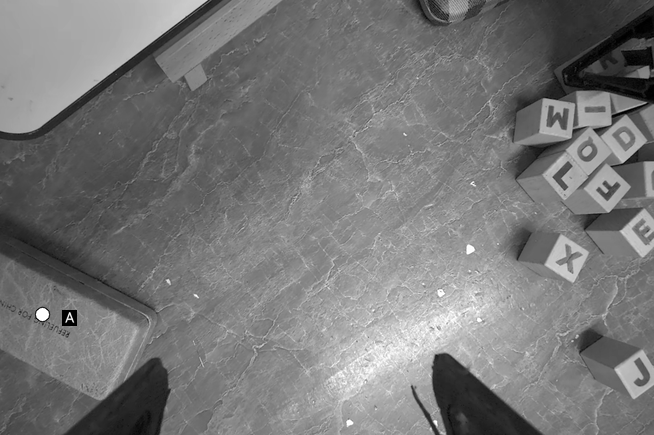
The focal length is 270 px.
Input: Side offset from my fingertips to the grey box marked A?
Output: left by 8.4 inches
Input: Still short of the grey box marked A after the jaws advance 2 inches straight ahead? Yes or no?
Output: yes
